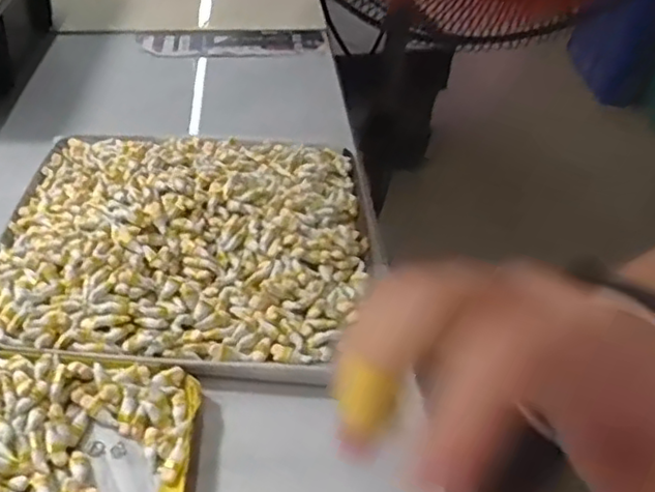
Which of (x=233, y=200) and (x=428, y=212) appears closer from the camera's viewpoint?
(x=233, y=200)

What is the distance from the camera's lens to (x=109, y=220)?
403 mm

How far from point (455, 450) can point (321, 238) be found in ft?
0.843

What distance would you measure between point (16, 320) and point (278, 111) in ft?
1.230

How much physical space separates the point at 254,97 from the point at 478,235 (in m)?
1.808

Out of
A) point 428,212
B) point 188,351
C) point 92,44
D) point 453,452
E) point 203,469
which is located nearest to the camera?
point 453,452

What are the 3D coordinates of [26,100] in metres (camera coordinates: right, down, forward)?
(-0.320, -0.156, 0.656)

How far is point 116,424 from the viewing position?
31.3 centimetres

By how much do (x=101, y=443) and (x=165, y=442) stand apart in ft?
0.107

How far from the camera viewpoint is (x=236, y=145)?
499 millimetres

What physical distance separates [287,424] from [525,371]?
18.6 cm

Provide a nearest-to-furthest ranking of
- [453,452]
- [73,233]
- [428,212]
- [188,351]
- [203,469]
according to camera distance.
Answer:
1. [453,452]
2. [203,469]
3. [188,351]
4. [73,233]
5. [428,212]

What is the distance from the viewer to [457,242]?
2.346 meters

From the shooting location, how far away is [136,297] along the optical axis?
0.362m

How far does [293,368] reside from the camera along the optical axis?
1.144 ft

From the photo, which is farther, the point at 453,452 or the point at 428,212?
the point at 428,212

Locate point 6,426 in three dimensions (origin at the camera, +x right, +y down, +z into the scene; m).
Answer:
(-0.151, 0.086, 0.287)

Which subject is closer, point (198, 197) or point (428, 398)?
point (428, 398)

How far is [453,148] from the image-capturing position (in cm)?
230.3

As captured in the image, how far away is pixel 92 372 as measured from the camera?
0.324 m

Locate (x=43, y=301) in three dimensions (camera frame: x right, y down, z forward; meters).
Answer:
(-0.162, 0.032, 0.353)

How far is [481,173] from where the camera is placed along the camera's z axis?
2.322 meters

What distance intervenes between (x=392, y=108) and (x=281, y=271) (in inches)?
52.06
